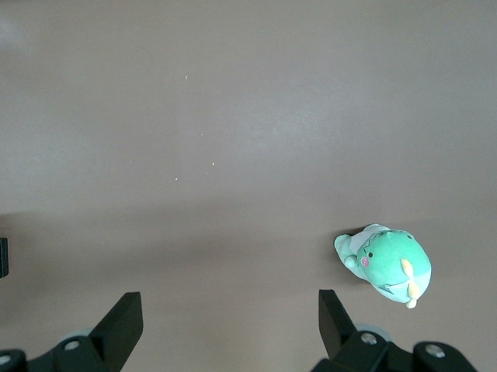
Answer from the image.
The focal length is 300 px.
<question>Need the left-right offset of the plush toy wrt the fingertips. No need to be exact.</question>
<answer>216 mm right</answer>
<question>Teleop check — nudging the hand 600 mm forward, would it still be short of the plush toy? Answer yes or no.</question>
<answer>No</answer>
